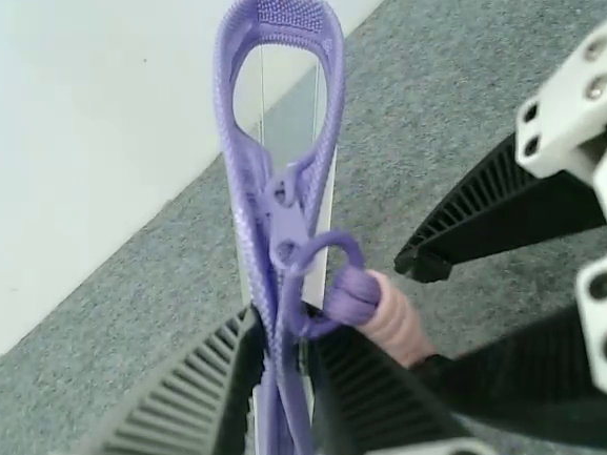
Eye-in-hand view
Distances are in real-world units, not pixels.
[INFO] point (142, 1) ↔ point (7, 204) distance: 9.0in
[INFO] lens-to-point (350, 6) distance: 25.3in
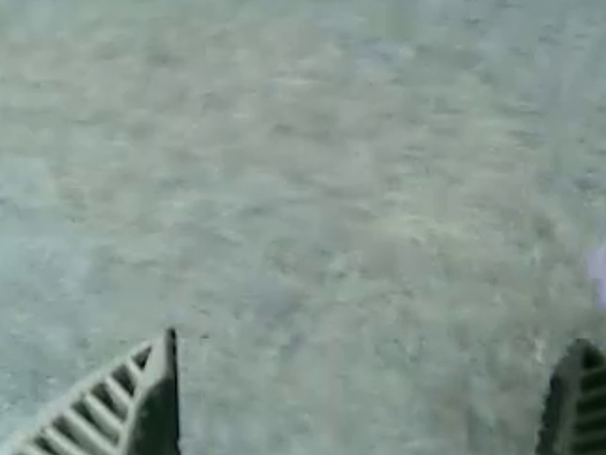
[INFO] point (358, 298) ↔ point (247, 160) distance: 2.9in
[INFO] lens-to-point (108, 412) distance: 4.2in
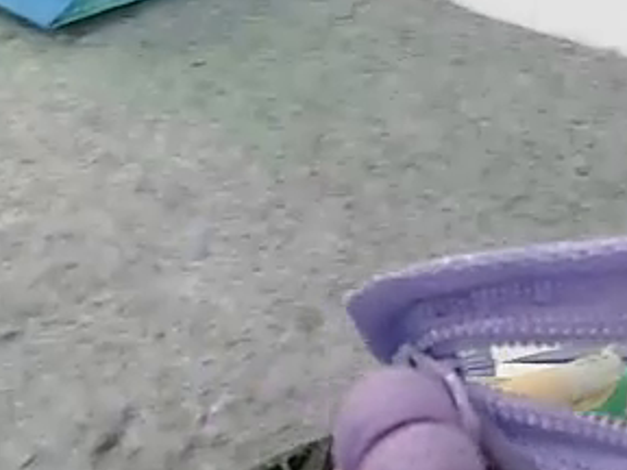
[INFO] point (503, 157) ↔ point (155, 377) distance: 7.2in
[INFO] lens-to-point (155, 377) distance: 13.4in
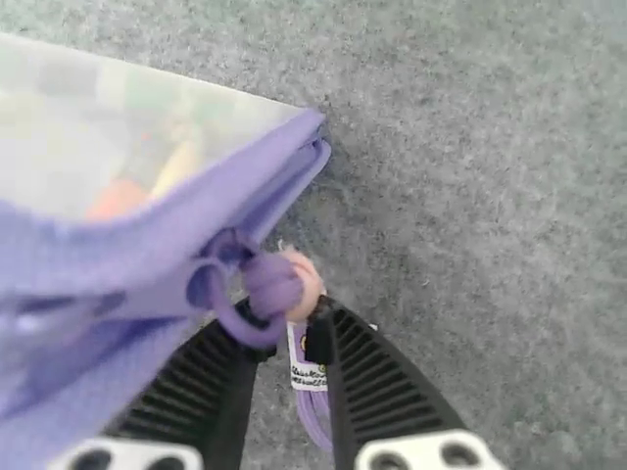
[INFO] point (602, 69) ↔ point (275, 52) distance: 6.7in
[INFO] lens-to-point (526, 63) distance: 8.9in
